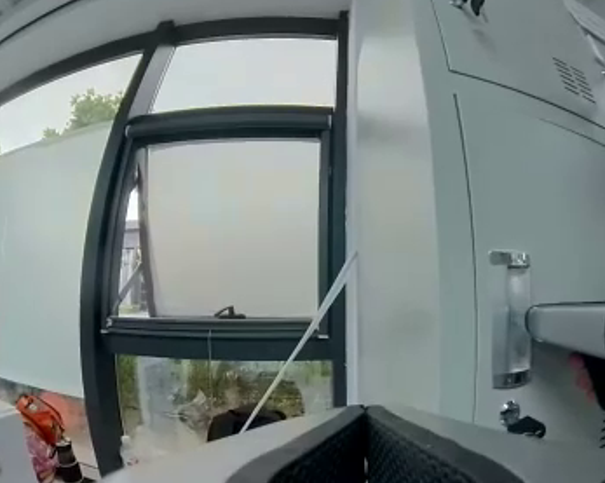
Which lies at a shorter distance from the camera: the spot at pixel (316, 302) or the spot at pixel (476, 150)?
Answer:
the spot at pixel (476, 150)
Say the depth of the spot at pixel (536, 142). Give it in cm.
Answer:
around 18.5 centimeters
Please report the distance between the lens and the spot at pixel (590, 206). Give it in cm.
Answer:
around 16.7 centimeters
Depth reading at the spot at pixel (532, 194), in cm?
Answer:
around 17.2 centimeters
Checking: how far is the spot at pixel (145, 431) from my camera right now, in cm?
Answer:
around 89.9 centimeters
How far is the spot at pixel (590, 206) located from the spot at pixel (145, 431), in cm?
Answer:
around 146.7 centimeters
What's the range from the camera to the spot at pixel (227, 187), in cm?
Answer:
around 108.4 centimeters
